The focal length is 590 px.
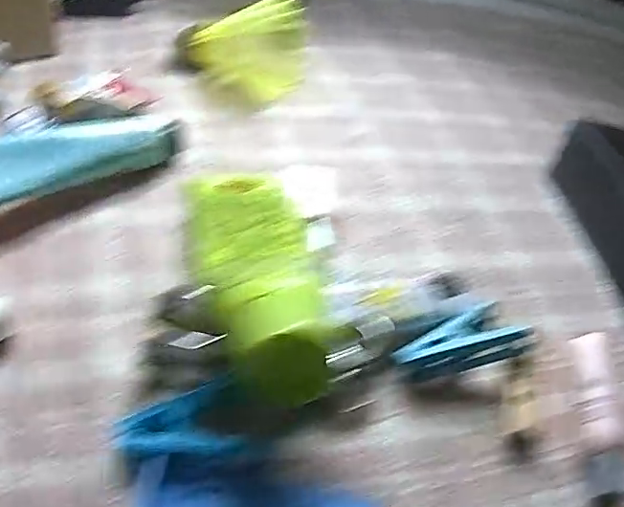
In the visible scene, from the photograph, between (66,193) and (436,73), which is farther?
(436,73)

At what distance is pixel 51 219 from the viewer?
0.846ft

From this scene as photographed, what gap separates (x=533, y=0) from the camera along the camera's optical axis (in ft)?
1.906

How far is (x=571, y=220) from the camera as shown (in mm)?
325

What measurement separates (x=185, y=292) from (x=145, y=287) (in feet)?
0.114

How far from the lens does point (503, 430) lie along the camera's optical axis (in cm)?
21.9

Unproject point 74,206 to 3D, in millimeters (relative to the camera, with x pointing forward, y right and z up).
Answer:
(266, -111, 27)

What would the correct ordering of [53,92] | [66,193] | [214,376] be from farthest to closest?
[53,92] > [66,193] > [214,376]

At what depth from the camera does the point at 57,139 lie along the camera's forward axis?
0.258 meters

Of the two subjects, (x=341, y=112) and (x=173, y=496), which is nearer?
(x=173, y=496)

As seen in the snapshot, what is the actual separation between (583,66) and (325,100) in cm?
29.4

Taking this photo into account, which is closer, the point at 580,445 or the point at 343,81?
the point at 580,445

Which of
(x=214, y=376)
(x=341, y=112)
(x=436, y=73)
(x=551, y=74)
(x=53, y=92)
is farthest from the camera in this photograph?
(x=551, y=74)

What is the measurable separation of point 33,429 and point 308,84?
0.869 ft

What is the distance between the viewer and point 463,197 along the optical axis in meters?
0.316

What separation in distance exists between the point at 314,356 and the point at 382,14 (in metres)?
0.394

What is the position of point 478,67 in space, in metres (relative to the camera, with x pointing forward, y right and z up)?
(0.438, 0.126, 0.151)

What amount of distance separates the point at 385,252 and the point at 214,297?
11.1 centimetres

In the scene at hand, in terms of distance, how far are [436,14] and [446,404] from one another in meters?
0.396

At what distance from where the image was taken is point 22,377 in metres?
0.201

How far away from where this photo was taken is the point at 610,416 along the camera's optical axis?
0.234 meters

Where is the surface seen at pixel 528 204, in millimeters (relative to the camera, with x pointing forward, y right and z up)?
(325, 122, 33)

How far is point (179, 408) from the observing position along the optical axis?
192 millimetres
